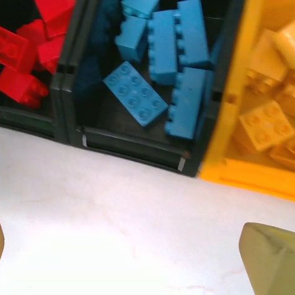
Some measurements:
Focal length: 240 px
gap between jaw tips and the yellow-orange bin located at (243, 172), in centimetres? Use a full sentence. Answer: The straight-line distance between the gripper tips and the yellow-orange bin located at (243, 172) is 13.7 centimetres.
